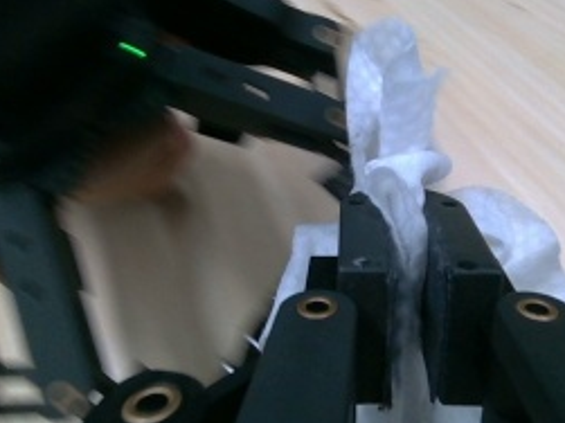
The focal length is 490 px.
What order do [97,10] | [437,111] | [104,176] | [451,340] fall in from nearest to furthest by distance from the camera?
1. [451,340]
2. [97,10]
3. [104,176]
4. [437,111]

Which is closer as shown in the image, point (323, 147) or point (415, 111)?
point (415, 111)

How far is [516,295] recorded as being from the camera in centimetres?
6.6

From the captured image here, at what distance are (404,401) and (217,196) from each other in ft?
0.440

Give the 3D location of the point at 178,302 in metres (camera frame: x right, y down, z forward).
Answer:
(-0.035, 0.032, 0.178)

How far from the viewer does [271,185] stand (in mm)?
201

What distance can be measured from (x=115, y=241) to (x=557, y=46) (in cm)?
21.6

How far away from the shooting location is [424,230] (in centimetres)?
8.7

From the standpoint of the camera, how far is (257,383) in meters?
0.055

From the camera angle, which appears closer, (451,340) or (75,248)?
(451,340)

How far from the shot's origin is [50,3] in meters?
0.102

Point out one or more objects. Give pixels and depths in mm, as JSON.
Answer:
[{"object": "white wet wipe", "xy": [397, 165], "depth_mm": 91}]

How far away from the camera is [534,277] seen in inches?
3.69

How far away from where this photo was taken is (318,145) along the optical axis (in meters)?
0.129

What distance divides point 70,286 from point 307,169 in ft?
0.369

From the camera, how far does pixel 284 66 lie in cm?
13.4

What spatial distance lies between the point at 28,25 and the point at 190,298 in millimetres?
103

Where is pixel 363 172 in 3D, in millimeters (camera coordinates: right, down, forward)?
(16, -8, 96)
